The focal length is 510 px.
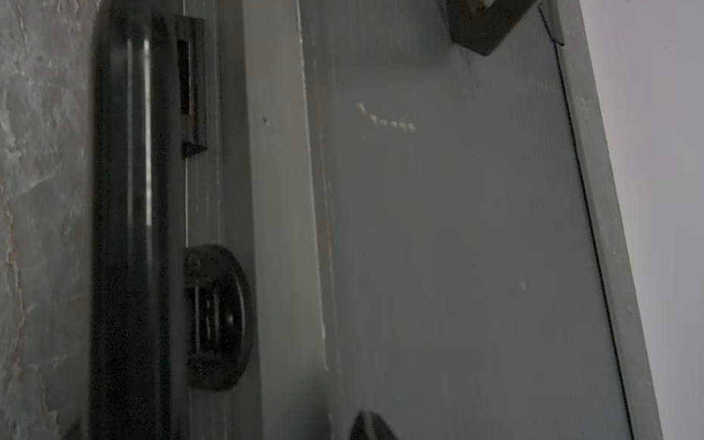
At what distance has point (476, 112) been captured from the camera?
176 mm

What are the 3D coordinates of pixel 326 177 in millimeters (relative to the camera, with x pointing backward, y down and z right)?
(-102, -8, -6)

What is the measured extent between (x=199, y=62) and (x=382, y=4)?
6.1 cm

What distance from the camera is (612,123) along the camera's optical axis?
2.227 feet

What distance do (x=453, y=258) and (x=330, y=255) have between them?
0.053m

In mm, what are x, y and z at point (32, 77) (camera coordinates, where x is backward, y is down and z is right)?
(-166, -50, -120)

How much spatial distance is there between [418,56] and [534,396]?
99 mm

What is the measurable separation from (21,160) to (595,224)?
0.758ft

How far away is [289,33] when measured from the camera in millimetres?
103

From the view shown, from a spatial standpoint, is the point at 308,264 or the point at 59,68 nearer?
the point at 308,264

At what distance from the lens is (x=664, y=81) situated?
2.148 ft

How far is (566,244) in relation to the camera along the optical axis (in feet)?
0.708

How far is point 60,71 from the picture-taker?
17.5 cm

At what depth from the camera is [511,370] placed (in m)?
0.164

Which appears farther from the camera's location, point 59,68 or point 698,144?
point 698,144

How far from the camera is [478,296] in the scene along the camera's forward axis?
0.510ft

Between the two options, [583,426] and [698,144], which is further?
[698,144]

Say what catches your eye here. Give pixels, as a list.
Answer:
- carry handle [133, 190]
